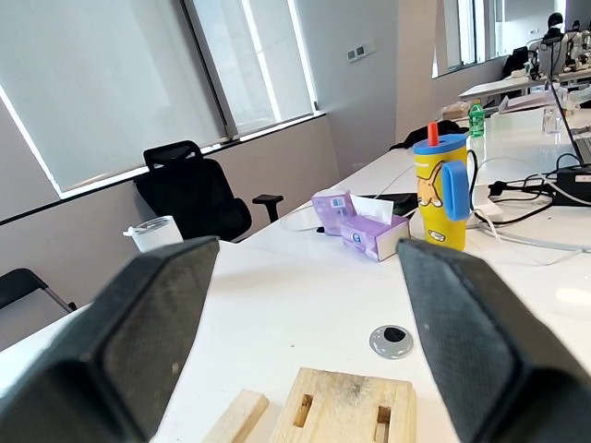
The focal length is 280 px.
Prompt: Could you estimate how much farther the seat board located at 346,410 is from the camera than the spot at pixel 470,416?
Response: 17 cm

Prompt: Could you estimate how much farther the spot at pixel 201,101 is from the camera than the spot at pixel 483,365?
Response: 180 cm

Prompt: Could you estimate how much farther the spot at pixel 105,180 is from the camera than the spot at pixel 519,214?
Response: 95 cm

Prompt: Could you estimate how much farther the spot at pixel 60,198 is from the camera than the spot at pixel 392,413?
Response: 110 cm

